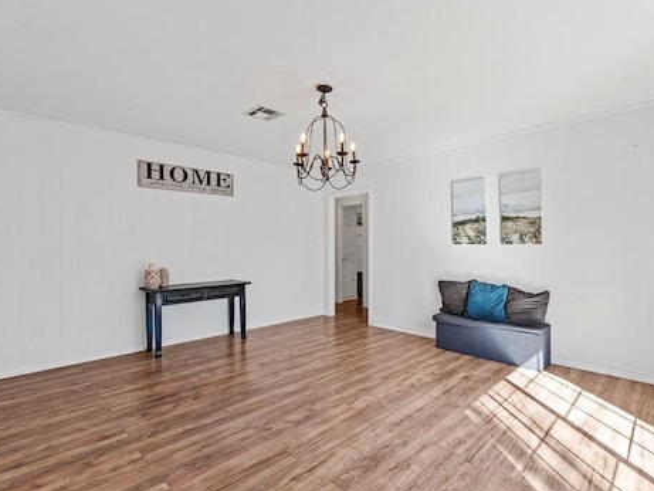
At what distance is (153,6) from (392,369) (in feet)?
11.7

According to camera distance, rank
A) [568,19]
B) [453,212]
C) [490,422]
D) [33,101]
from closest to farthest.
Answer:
[568,19] → [490,422] → [33,101] → [453,212]

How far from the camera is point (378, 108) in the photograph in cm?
359

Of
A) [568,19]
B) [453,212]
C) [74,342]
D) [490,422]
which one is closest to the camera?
[568,19]

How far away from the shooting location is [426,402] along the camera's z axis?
310 cm

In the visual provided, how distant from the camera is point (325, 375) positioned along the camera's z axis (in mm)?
3720

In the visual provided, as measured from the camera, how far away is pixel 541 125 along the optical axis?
418 cm

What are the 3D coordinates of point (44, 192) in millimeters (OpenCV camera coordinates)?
(-2930, -551, 3876)

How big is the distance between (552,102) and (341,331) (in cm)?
380

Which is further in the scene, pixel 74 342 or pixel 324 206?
pixel 324 206

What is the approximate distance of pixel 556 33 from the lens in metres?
2.35

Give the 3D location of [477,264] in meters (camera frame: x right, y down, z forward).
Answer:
(1.88, 0.24, 4.80)

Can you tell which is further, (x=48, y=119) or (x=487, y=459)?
(x=48, y=119)

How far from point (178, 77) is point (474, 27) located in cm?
214

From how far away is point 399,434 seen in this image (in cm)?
258

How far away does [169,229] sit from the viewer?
15.8 ft

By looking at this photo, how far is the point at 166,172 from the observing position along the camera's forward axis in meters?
4.79

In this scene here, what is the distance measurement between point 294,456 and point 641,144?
13.3 feet

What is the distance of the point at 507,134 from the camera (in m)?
4.45

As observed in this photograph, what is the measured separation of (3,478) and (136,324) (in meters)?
2.52

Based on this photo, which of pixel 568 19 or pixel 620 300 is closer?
pixel 568 19

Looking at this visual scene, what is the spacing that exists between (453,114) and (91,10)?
310cm

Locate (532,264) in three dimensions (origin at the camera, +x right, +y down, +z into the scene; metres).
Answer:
(2.31, 0.22, 4.33)
